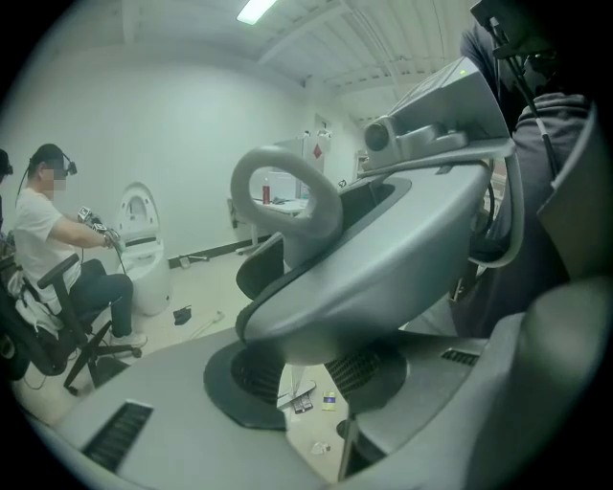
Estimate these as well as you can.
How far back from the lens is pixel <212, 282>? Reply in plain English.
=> From the viewpoint of this photo, pixel <212, 282> is 130.4 centimeters away.
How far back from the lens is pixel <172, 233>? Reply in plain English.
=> From the viewpoint of this photo, pixel <172, 233> is 132.4 centimeters away.
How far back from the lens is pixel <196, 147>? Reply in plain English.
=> From the viewpoint of this photo, pixel <196, 147> is 122.4 centimeters away.
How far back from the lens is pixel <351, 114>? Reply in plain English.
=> From the viewpoint of this photo, pixel <351, 114> is 286.6 centimeters away.
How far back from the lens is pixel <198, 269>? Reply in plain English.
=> From the viewpoint of this photo, pixel <198, 269> is 147.4 centimeters away.
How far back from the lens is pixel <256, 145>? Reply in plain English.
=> From the viewpoint of this photo, pixel <256, 145> is 168.4 centimeters away.
